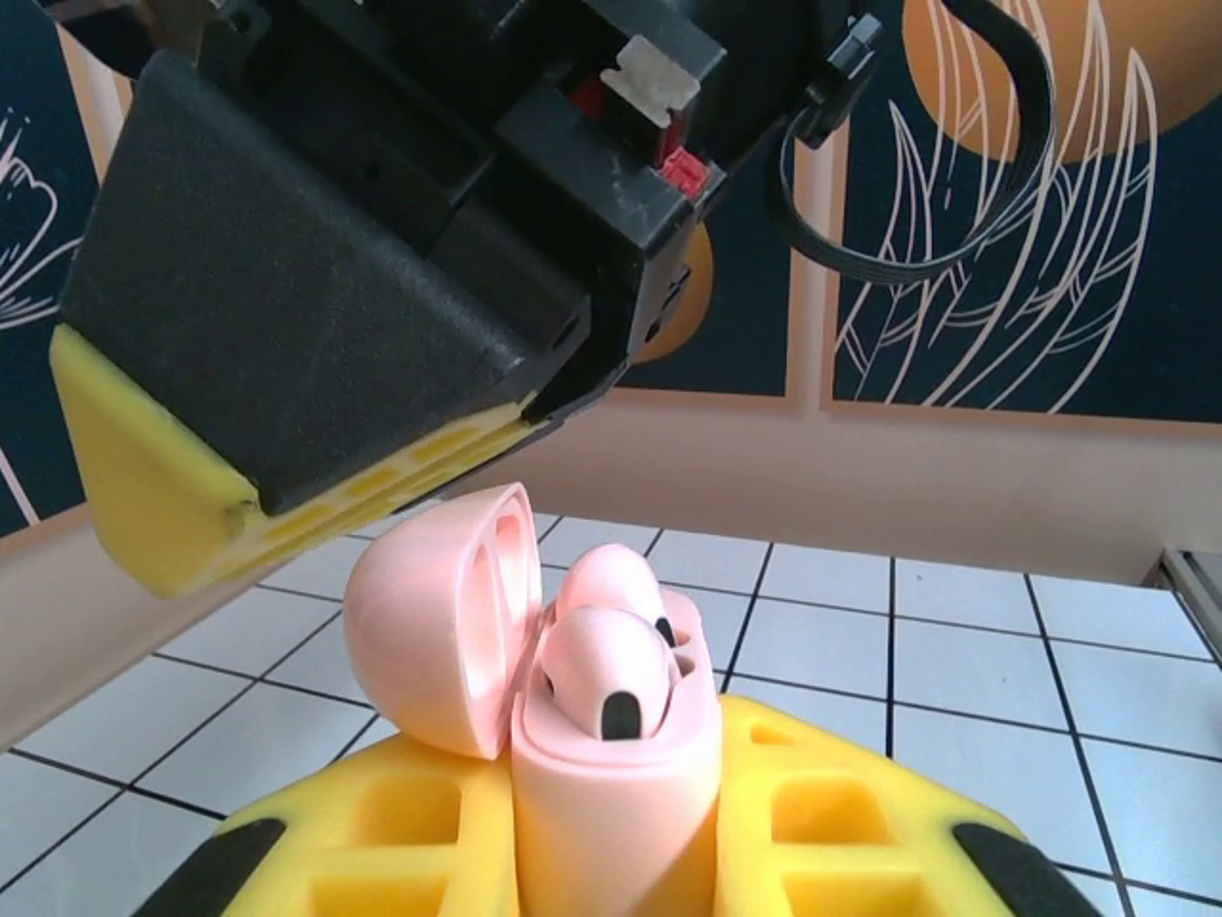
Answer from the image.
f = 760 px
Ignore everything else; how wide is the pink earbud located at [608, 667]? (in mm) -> 13 mm
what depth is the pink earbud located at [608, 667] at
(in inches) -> 2.7 in
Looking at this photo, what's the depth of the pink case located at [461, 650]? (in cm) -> 6.6 cm
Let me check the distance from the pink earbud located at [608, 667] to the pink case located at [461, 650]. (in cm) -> 1.3 cm
